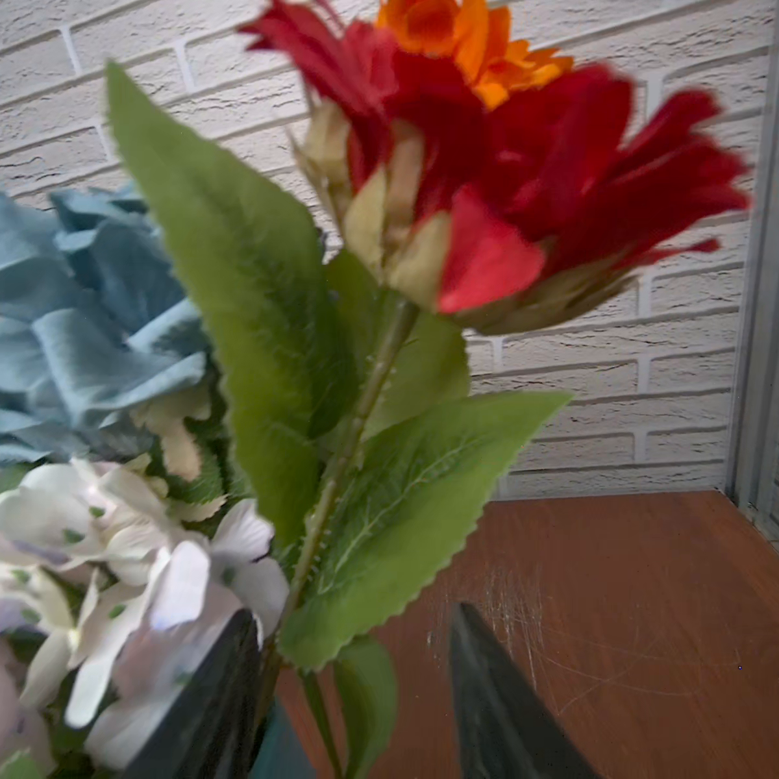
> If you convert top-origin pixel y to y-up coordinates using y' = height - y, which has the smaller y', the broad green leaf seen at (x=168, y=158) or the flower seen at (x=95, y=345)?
the flower
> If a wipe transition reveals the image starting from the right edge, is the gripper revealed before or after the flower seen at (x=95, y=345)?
before
